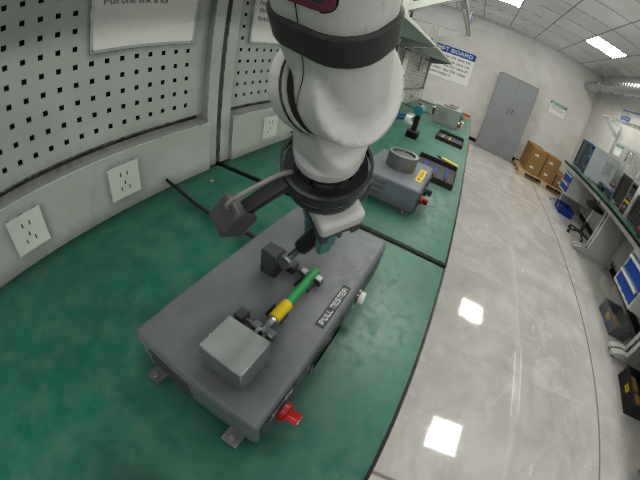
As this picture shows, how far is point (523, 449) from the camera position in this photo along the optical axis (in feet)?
3.06

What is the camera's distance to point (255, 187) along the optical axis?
0.627 ft

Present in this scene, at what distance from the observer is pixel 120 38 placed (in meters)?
0.41

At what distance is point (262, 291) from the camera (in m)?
0.41

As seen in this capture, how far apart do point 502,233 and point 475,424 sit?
211.4 centimetres

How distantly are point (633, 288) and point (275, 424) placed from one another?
2.88 meters

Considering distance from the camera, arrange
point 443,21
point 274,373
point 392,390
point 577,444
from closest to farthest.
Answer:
point 274,373
point 392,390
point 577,444
point 443,21

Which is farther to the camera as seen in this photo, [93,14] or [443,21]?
[443,21]

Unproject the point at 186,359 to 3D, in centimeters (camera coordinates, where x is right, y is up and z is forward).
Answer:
(-15.8, -14.1, 30.3)

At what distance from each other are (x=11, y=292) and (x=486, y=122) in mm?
6938

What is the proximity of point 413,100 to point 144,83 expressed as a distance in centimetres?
322.5

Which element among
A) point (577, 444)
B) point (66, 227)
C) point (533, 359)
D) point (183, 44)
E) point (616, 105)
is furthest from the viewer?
point (616, 105)

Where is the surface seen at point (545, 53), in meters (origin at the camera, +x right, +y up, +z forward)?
(4.840, 4.003, 4.078)

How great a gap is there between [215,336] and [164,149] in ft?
1.84

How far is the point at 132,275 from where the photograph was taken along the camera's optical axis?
1.551 ft

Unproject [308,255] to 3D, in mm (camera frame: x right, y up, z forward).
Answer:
(-19, -26, 492)

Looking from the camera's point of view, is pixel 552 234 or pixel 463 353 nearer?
pixel 463 353

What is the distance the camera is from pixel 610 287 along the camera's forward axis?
2263 millimetres

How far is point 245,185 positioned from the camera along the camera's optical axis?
796 millimetres

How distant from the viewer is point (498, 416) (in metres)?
1.09

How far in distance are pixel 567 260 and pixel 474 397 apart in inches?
97.41

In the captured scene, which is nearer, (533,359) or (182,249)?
(182,249)

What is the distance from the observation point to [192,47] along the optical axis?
0.59m
